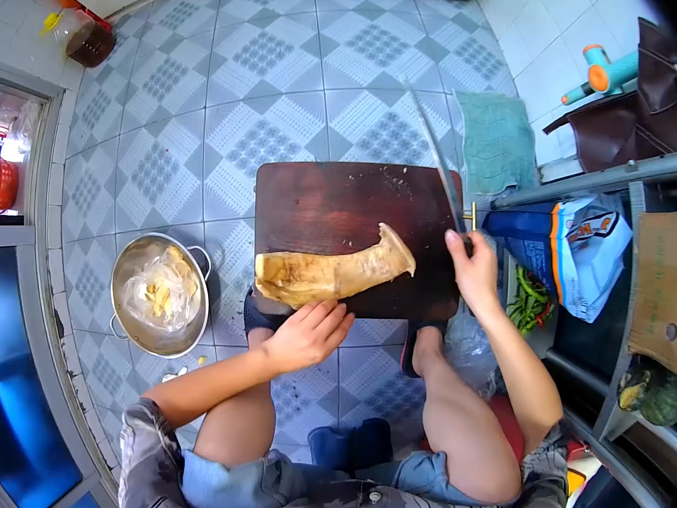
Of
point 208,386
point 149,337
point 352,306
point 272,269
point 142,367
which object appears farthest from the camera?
point 142,367

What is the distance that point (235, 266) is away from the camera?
61.7 cm

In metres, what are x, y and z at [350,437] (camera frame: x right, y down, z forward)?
(0.038, 0.406, 0.531)

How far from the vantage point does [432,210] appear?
457mm

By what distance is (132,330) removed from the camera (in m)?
0.558

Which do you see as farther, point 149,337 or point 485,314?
point 149,337

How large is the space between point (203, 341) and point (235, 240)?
0.893 feet

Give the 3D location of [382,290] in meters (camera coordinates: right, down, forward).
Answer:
(0.073, 0.060, 0.462)

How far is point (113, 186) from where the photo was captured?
607 millimetres

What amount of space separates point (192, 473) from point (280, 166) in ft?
1.504

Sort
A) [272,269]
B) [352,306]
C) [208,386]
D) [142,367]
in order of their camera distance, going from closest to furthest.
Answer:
[208,386] < [272,269] < [352,306] < [142,367]

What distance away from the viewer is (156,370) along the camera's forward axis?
62.8 cm

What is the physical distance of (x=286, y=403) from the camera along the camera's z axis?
0.632 meters

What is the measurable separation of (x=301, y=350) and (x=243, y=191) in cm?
41.1

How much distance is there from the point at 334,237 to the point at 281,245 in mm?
88

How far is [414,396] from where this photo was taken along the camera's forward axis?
25.48 inches

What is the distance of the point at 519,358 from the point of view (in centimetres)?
29.6

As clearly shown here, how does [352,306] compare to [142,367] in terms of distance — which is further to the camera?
[142,367]

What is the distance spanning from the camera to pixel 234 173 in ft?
1.994

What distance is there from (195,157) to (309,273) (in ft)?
1.449

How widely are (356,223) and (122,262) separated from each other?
1.885 ft

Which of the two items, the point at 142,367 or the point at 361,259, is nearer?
the point at 361,259

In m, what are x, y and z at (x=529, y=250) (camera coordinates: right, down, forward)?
(0.348, -0.012, 0.427)
